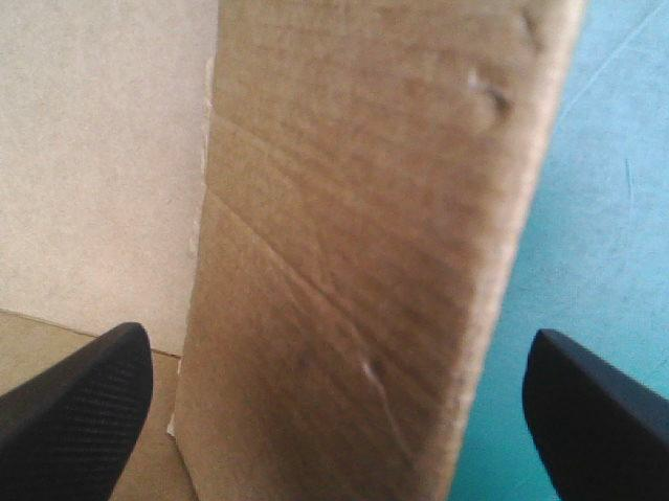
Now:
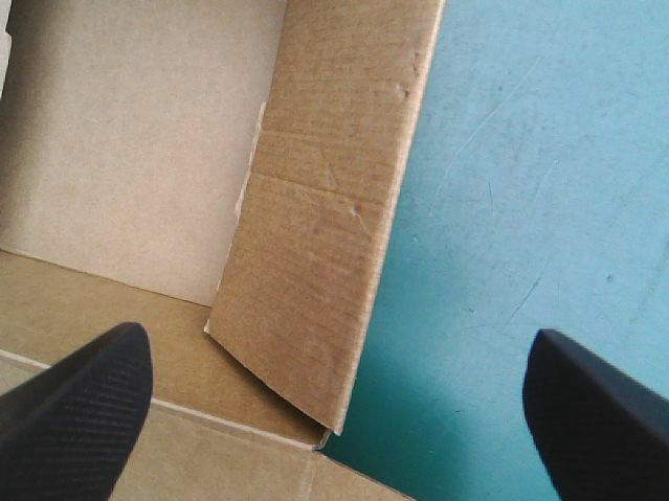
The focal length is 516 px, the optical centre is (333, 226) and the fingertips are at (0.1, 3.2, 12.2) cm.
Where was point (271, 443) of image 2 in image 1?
out of view
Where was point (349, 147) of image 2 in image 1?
[353, 213]
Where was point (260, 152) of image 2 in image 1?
[212, 154]
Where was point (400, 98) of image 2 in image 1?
[482, 119]
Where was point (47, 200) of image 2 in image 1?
out of view
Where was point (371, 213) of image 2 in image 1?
[408, 402]
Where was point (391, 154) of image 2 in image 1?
[454, 274]
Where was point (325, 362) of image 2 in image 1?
out of view
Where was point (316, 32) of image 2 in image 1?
out of view
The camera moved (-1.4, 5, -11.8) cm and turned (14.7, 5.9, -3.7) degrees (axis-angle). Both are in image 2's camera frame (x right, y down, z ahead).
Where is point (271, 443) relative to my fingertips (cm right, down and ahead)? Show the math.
Match in image 1: out of view, so can't triangulate
Estimated depth ≈ 18.4 cm
Right of the camera = (x - centre x) × depth / focal length = (271 - 333) × 18.4 / 516 = -2.2 cm
Down from the camera = (y - centre y) × depth / focal length = (443 - 226) × 18.4 / 516 = 7.7 cm
Offset = (right, down, depth) - fingertips = (-2.2, 7.7, 18.4) - (0.1, 3.2, 12.2) = (-2.3, 4.5, 6.2) cm
If I closed now, would that point be between the fingertips? no
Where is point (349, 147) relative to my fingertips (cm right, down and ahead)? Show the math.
Match in image 1: (353, 213)
Lens distortion: small
Without the rotation = (353, 213) rotated by (-14.7, -5.9, 3.7) degrees = (296, 347)
Disparity in y = 347 - 147 = 200 px
Pixels from centre = 347 - 226 = 121 px
Depth = (focal length × move down - pixels from centre × move ahead) / disparity = (516 × 5 - 121 × (-11.8)) / 200 = (2580 - (-1427.8)) / 200 = 4007.8 / 200 = 20.0 cm
Right of the camera = (x - centre x) × depth / focal length = (349 - 333) × 20.0 / 516 = 0.6 cm
Down from the camera = (y - centre y) × depth / focal length = (147 - 226) × 20.0 / 516 = -3.1 cm
Offset = (right, down, depth) - fingertips = (0.6, -3.1, 20.0) - (0.1, 3.2, 12.2) = (0.5, -6.3, 7.8) cm
If I closed now, would that point be between the fingertips? no
